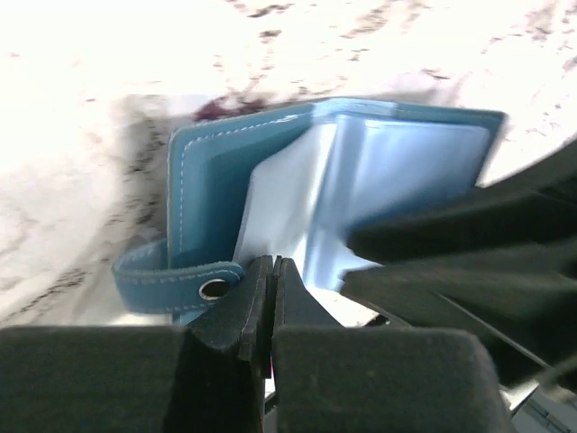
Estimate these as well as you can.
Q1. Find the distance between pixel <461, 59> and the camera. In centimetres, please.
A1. 18.0 cm

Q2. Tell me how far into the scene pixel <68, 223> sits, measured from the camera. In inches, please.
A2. 4.1 in

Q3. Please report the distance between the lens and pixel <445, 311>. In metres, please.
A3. 0.140 m

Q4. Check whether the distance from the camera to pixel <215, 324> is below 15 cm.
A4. yes

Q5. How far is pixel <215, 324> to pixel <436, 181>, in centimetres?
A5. 12.9 cm

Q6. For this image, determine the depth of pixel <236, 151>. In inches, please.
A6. 4.6 in

